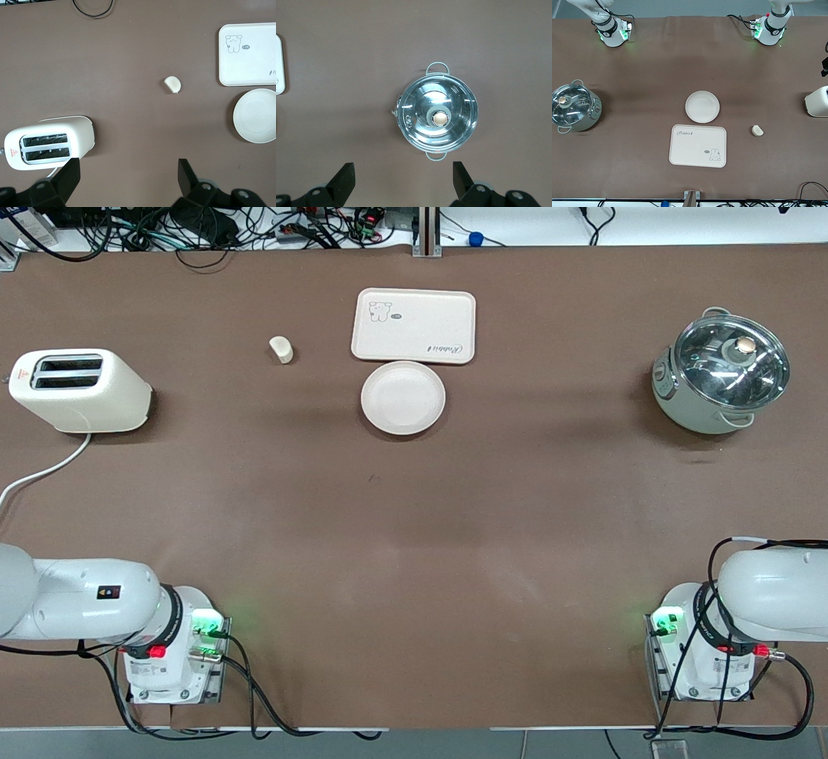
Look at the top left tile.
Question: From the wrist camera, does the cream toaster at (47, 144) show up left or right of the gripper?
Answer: left

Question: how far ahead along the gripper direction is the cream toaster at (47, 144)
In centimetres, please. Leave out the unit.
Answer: 33.1

